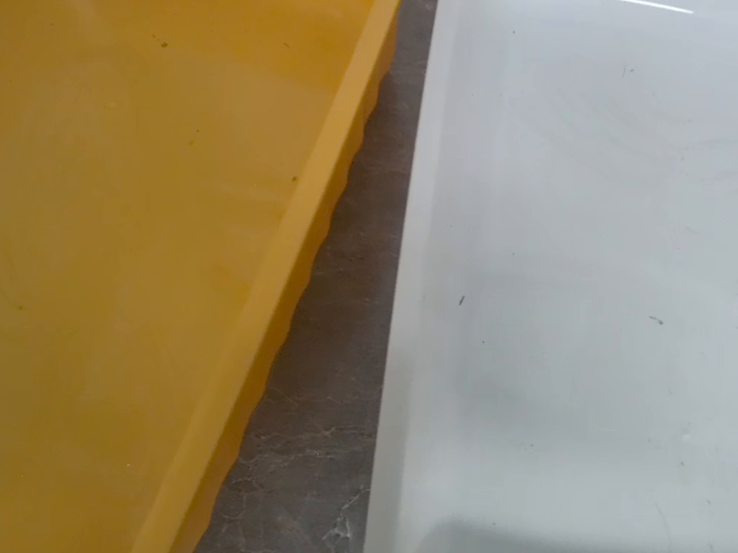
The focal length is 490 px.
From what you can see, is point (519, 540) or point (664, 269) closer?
point (519, 540)

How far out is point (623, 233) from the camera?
0.222 metres

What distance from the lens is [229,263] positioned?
22.8cm

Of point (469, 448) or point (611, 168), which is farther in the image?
point (611, 168)

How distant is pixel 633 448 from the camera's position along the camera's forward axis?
7.20 inches

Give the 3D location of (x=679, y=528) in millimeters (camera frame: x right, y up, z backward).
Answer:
(124, -95, -170)

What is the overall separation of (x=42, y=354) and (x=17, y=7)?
164 mm

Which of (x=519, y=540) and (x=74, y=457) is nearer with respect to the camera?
(x=519, y=540)

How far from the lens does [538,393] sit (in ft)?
0.641

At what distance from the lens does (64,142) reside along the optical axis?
256mm

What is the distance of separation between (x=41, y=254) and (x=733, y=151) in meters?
0.329

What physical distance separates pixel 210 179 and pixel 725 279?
245mm

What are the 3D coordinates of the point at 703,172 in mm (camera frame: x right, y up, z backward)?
(175, 52, -233)

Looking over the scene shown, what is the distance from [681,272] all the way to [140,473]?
0.790 feet

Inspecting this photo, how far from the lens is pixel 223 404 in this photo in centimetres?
13.3

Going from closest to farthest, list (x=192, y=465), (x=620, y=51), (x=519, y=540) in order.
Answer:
(x=192, y=465)
(x=519, y=540)
(x=620, y=51)

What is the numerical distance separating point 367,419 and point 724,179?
0.703 feet

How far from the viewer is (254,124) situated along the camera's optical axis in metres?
0.256

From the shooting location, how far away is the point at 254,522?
18.9 centimetres

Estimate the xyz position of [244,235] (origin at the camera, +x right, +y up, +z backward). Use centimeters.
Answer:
(-5.1, 1.5, -23.3)

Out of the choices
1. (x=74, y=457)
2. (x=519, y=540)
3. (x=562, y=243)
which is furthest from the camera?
(x=562, y=243)

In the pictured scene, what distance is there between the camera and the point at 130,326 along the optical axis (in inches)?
8.68

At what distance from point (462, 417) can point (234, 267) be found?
0.113m
